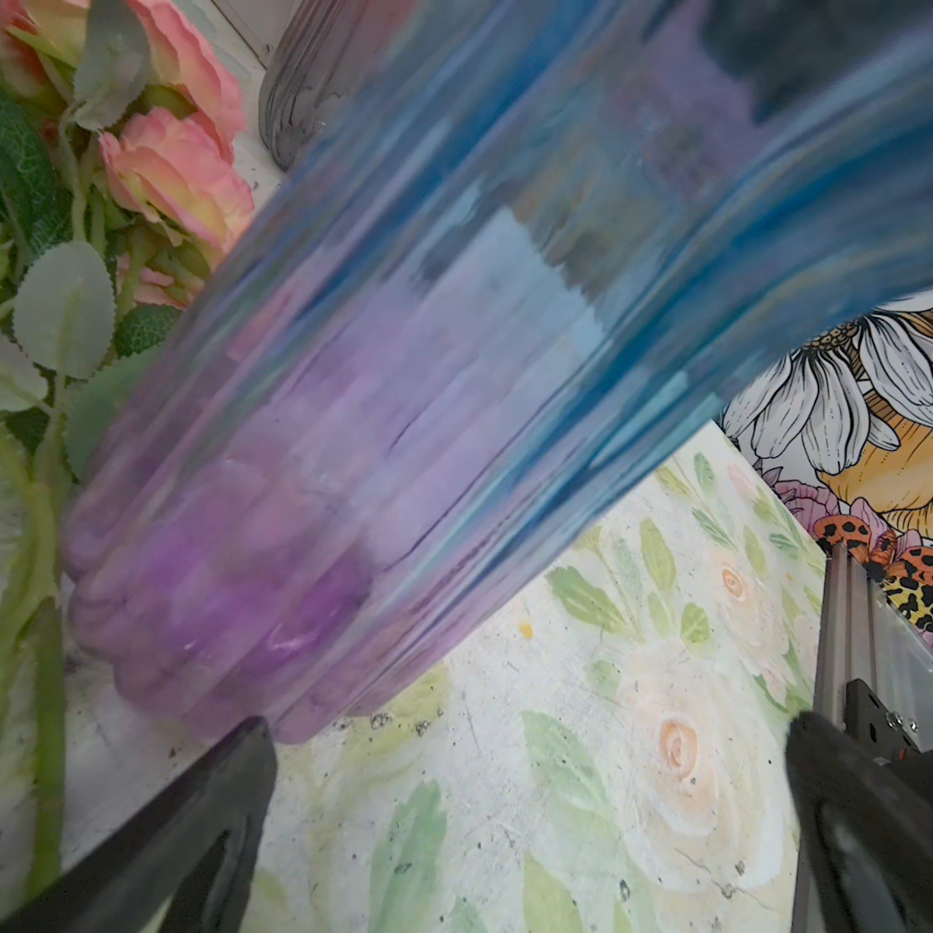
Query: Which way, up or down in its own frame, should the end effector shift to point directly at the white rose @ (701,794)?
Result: It's down.
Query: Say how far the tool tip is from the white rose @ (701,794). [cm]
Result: 20.0 cm, roughly.
